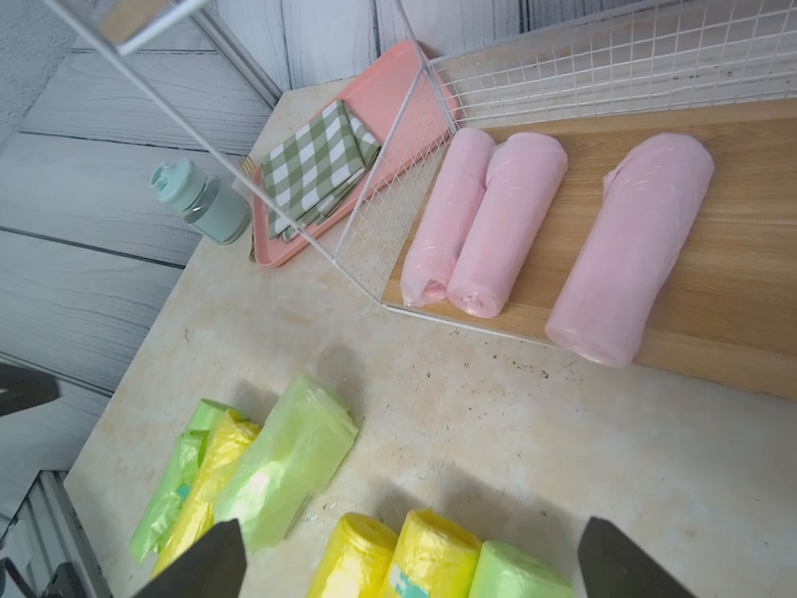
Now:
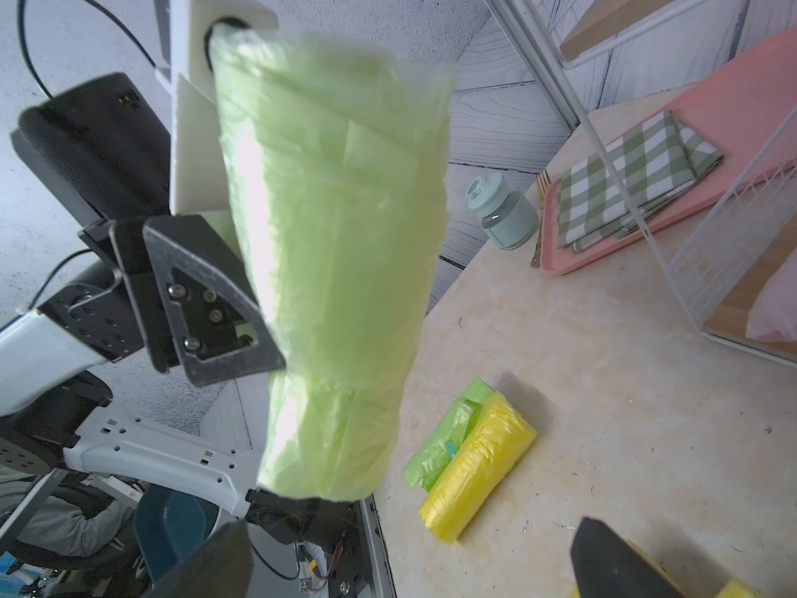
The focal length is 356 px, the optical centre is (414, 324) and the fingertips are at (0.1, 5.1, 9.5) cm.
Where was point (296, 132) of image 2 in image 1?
out of view
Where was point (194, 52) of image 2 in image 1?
out of view
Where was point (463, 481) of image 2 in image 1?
[195, 524]
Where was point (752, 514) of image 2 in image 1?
[426, 445]
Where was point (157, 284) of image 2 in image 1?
out of view
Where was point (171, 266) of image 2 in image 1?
out of view
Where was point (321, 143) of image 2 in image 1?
out of view
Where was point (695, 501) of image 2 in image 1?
[394, 451]
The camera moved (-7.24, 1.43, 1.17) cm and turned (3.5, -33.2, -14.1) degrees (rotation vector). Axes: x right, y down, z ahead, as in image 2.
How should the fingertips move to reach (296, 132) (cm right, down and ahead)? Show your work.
In image 1: out of view, so can't triangulate
Depth by eye ≈ 8.0 cm
Right of the camera ≈ -2.7 cm
Down from the camera ≈ -4.0 cm
Offset = (right, down, depth) − fingertips = (-2.7, -4.0, 8.0) − (0.1, 5.1, 9.5) = (-2.8, -9.1, -1.5) cm
If I closed now, would that point be between the fingertips? no
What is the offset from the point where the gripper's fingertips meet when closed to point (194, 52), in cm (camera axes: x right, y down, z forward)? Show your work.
In image 1: out of view, so can't triangulate
Depth by eye ≈ 11.4 cm
Right of the camera ≈ -7.1 cm
Down from the camera ≈ -8.1 cm
Offset = (right, down, depth) − fingertips = (-7.1, -8.1, 11.4) − (0.1, 5.1, 9.5) = (-7.2, -13.2, 1.9) cm
If I closed now, would that point be between the fingertips? no
